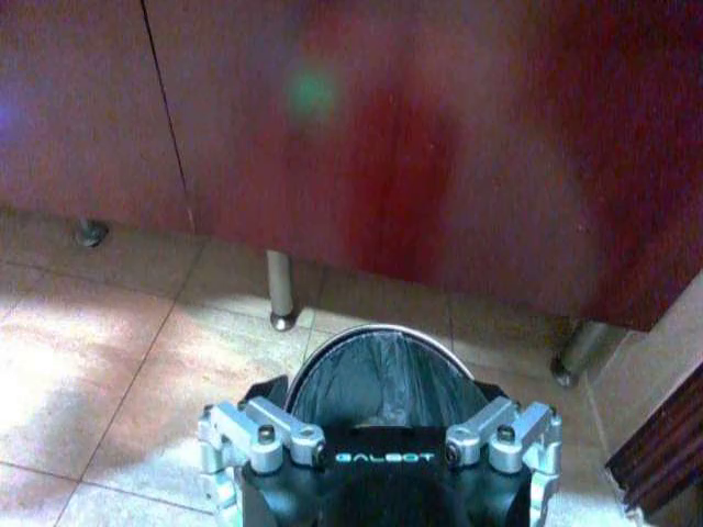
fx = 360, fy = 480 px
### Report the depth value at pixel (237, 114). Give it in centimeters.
48.5 cm

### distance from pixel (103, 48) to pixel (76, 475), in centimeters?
49.5 cm

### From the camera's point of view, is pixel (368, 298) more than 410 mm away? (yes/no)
Yes

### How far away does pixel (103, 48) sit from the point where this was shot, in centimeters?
46.2 cm

